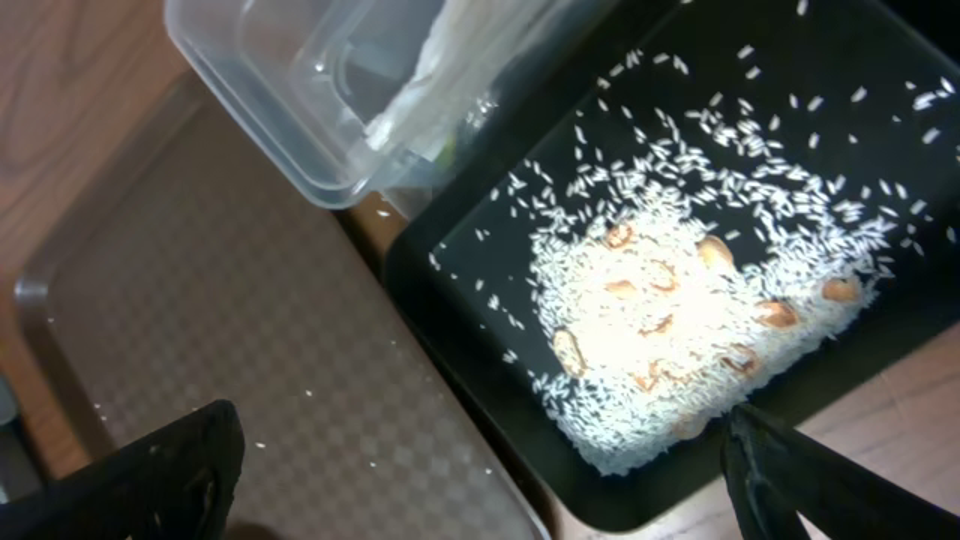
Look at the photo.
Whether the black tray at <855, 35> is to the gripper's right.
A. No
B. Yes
B
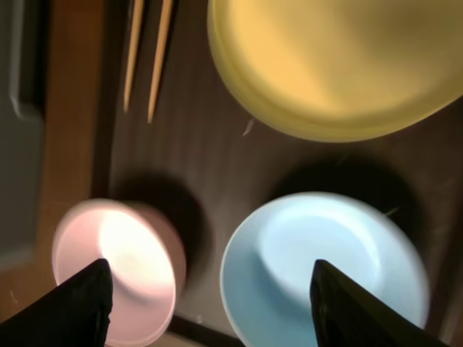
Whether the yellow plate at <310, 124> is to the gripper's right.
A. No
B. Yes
B
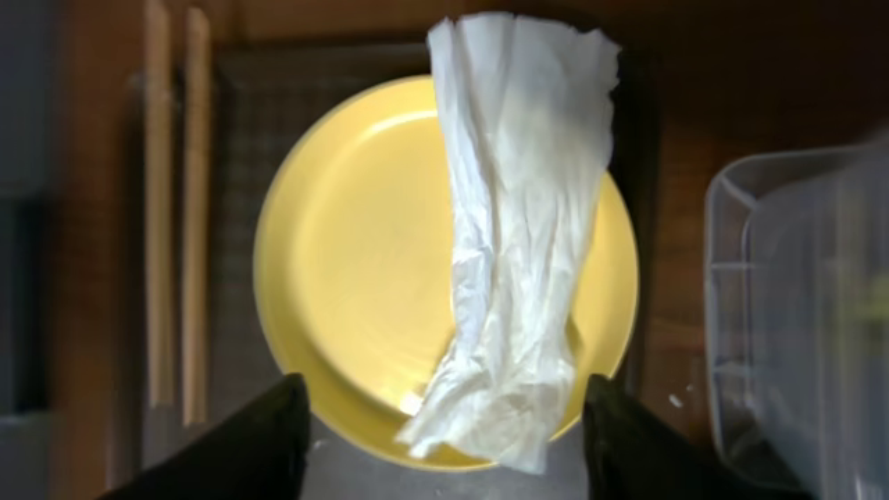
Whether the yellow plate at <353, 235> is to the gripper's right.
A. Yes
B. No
B
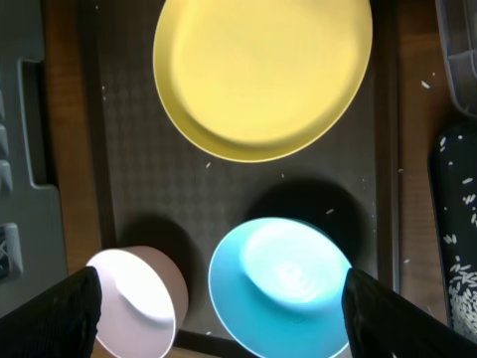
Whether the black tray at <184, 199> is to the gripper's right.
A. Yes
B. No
B
